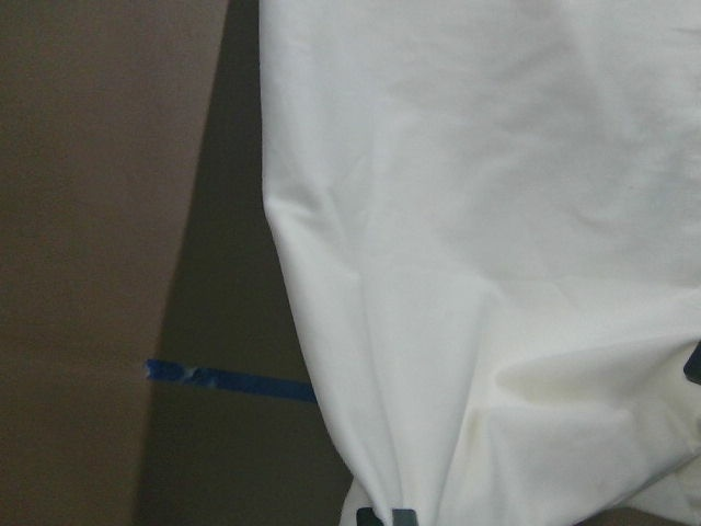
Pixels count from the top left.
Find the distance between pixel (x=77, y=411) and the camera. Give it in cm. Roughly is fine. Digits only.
25
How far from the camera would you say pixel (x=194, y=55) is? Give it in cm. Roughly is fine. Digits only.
26
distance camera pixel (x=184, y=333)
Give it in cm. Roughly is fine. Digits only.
26
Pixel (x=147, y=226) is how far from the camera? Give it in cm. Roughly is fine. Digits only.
25
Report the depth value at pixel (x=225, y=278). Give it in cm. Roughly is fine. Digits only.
26
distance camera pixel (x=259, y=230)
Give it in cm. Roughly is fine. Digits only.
26
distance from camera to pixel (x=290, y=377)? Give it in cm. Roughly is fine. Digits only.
27
